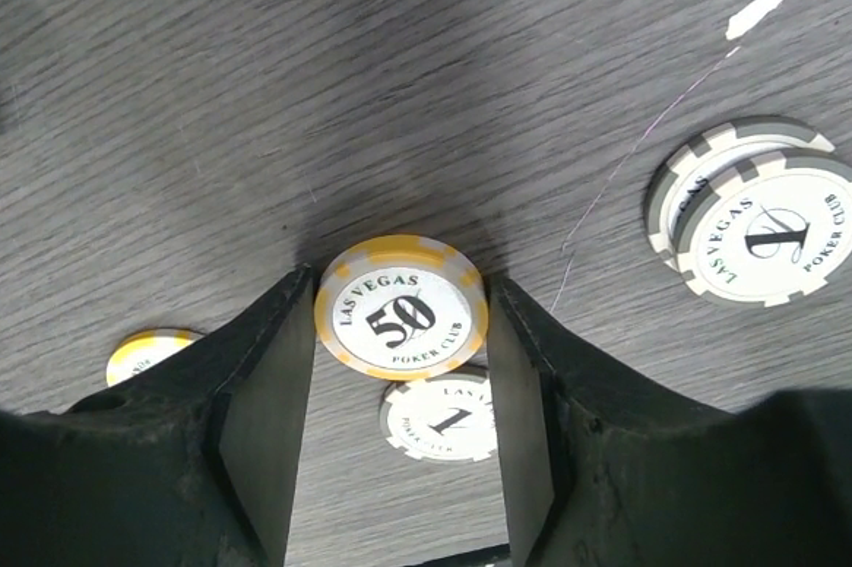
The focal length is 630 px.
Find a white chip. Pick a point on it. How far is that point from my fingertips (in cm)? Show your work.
Where the fingertips would meet: pixel (398, 291), depth ≈ 14.9 cm
White chip: pixel (775, 225), depth ≈ 13.0 cm
Ahead = object depth − fingertip depth = 13.0 − 14.9 = -1.9 cm
Right of the fingertips ≈ 7.9 cm
Down from the fingertips ≈ -1.6 cm
Distance = √(ahead² + right² + down²) = √((-1.9)² + 7.9² + (-1.6)²) = 8.3 cm
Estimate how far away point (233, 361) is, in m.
0.092
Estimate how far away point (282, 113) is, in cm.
12.6
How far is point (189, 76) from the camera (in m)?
0.122
